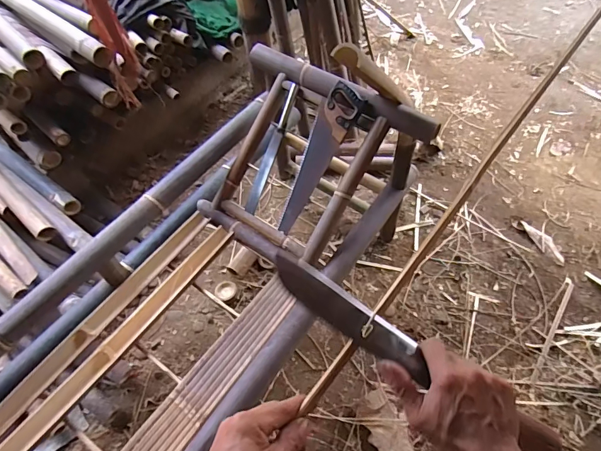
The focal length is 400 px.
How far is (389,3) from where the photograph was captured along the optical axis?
238.9 cm

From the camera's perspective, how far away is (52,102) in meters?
1.454

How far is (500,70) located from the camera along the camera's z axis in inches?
79.77

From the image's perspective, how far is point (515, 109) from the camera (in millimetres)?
1898

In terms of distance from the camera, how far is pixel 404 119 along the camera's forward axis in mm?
1111

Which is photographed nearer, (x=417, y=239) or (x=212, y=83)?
(x=417, y=239)

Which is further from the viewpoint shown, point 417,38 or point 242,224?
point 417,38

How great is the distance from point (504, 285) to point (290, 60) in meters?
1.084

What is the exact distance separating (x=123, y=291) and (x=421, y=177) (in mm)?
1238

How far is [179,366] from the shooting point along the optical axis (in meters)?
1.358

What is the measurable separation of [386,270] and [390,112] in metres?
0.620

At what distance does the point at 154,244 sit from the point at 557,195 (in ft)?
5.082

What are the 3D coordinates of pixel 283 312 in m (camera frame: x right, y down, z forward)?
(-0.044, 0.234, 1.092)

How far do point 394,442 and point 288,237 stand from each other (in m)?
0.673

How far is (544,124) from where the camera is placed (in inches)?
71.33

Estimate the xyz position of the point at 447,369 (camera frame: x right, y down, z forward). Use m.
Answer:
(0.139, 0.135, 0.377)

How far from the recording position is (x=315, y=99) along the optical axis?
1228mm

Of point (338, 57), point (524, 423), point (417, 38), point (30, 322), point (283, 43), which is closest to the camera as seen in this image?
point (524, 423)

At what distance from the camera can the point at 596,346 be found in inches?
50.84

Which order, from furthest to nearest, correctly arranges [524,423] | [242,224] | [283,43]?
[283,43] → [242,224] → [524,423]

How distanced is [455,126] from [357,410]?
4.352 ft

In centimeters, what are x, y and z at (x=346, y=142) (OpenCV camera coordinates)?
(21.0, -37.4, 180.0)

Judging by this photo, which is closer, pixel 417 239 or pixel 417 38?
pixel 417 239
